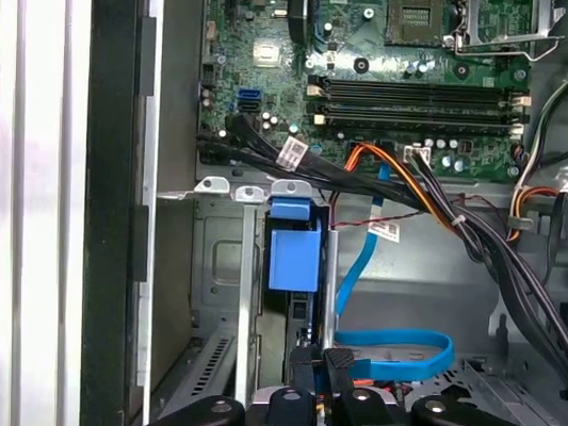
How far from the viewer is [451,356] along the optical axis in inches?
7.37

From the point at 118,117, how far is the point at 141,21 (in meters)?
0.040

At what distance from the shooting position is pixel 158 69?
172 mm

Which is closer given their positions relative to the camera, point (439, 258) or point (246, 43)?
point (246, 43)

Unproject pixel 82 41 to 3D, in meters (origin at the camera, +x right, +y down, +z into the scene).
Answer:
(-0.165, -0.141, 0.344)

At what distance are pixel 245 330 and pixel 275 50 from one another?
0.716 feet

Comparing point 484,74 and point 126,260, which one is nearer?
point 126,260

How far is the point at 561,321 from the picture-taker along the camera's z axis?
228 millimetres

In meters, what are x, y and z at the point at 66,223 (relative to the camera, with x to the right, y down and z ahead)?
(-0.181, 0.008, 0.353)

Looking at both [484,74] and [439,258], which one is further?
[439,258]

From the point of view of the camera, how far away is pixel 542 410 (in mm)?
273

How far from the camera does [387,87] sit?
0.311 m

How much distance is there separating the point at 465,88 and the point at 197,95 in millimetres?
199

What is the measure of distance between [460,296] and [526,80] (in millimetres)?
175

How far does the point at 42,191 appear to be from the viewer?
13.87 inches

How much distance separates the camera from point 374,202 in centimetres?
28.0

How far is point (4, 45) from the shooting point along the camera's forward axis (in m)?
0.348

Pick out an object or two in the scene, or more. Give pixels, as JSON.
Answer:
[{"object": "blue cable", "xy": [406, 371]}]
